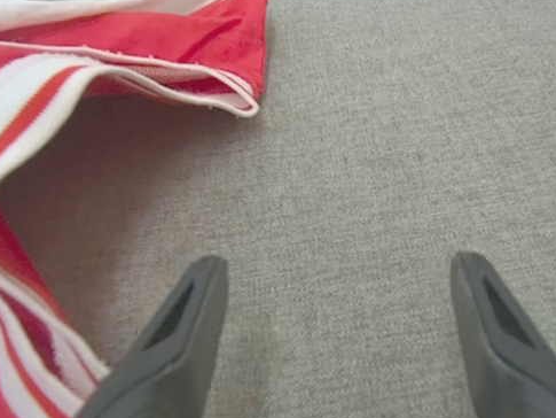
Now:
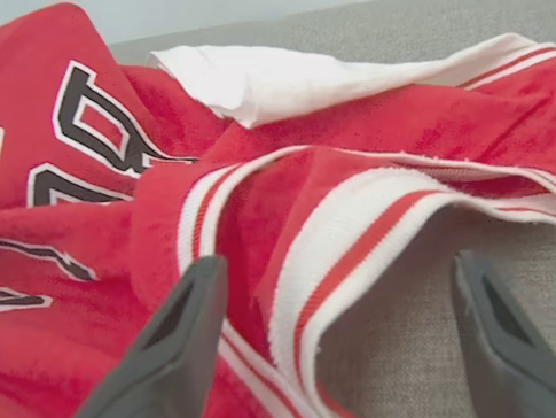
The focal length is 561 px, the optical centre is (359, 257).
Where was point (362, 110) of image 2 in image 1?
[62, 40]
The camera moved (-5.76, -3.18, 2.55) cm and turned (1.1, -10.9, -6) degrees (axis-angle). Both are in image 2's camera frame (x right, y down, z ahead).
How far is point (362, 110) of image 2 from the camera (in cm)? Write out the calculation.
Match in image 1: (62, 40)
Lens distortion: small
With the camera's turn undone = (62, 40) rotated by (-1.1, 10.9, 6) degrees = (210, 45)
Parallax in x = 210 - 362 = -152 px
Pixels from centre = 210 - 359 = -149 px
Depth = (focal length * move right - pixels from centre * move ahead) / parallax = (561 * (-5.76) - (-149) * 2.55) / (-152) = (-3231.36 - (-379.95)) / (-152) = -2851.41 / (-152) = 18.8 cm
